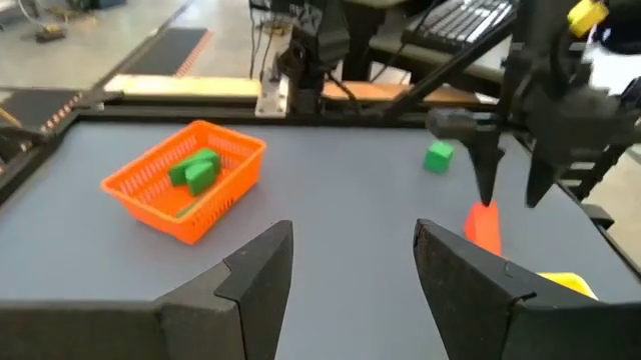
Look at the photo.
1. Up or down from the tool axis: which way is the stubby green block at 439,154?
Down.
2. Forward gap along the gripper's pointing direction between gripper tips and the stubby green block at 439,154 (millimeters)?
Approximately 347 millimetres.
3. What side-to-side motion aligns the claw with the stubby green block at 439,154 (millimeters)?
Right: 152 millimetres.
